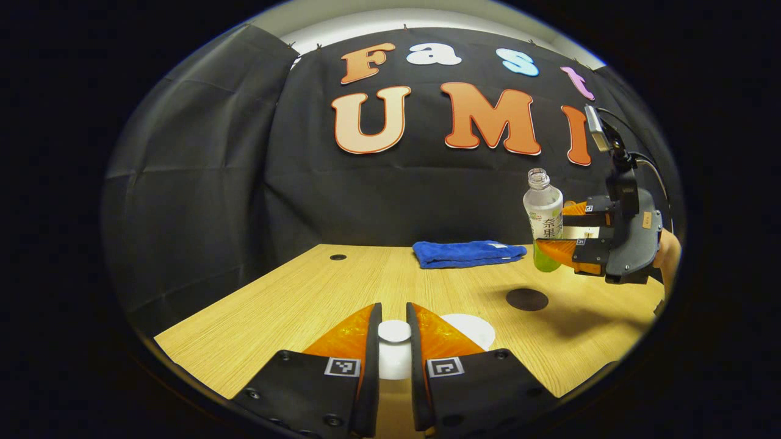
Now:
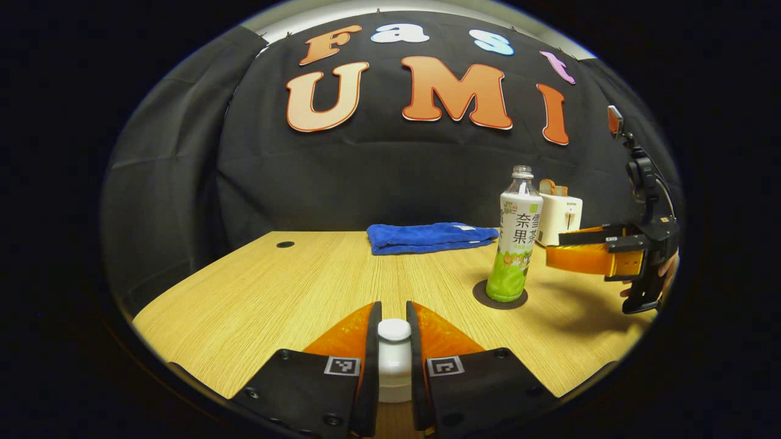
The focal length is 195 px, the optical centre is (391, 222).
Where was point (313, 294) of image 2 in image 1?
[378, 301]
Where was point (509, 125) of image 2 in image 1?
[537, 151]
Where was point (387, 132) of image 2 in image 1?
[431, 157]
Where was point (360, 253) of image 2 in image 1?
[409, 266]
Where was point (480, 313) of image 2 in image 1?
[512, 315]
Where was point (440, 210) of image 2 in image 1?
[477, 229]
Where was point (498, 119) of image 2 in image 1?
[528, 146]
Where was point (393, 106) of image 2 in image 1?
[436, 133]
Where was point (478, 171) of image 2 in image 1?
[510, 194]
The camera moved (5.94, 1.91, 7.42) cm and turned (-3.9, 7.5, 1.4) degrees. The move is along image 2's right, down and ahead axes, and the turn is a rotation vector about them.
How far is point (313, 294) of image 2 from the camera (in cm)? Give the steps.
Match in image 1: (378, 301)
Lens distortion: too large to triangulate
Depth by eye ≈ 28.6 cm
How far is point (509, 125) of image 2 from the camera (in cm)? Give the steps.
Match in image 1: (537, 151)
Lens distortion: too large to triangulate
Depth by eye ≈ 46.3 cm
